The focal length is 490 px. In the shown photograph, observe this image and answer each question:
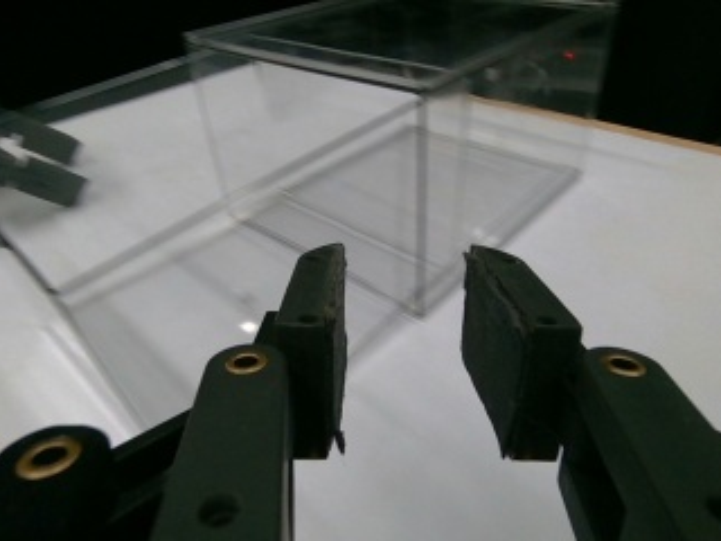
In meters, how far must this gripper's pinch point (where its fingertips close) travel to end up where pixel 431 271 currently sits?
0.130

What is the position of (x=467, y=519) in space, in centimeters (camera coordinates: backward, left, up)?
(-16.8, -3.7, -8.6)

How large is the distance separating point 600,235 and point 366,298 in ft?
0.491

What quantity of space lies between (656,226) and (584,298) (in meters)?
0.090

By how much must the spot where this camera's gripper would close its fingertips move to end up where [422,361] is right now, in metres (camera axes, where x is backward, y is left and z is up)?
(-0.112, -0.018, -0.035)

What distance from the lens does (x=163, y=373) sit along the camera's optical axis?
0.231m

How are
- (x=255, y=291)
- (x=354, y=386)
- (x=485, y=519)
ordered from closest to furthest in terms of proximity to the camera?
(x=485, y=519)
(x=354, y=386)
(x=255, y=291)

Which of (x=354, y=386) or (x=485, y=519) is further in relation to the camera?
(x=354, y=386)

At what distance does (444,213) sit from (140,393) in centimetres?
16.2

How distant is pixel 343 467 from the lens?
0.186 metres

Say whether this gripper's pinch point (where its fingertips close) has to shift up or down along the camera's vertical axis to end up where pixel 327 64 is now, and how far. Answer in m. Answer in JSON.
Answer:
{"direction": "up", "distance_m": 0.090}

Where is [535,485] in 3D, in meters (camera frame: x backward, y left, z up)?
(-0.175, -0.063, -0.078)

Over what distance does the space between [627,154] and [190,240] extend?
1.069 ft

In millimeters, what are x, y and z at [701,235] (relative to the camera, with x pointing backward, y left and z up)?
(-287, -203, 21)

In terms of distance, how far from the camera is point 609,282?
0.848 ft

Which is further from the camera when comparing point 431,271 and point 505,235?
point 505,235

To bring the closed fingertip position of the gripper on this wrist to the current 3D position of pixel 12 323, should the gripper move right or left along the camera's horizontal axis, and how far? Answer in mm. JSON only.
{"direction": "left", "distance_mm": 195}

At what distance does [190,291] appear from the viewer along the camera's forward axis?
27.6 centimetres

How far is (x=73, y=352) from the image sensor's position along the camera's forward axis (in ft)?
0.800

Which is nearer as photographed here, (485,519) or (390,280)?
(485,519)

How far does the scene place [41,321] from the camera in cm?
26.1

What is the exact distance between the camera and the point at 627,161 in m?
0.362

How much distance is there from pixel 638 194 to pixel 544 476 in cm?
22.7

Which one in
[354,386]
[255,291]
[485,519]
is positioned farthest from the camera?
[255,291]

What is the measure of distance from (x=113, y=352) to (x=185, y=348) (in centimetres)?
3.6

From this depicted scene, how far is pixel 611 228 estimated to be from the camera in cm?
29.6

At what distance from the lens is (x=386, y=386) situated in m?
0.215
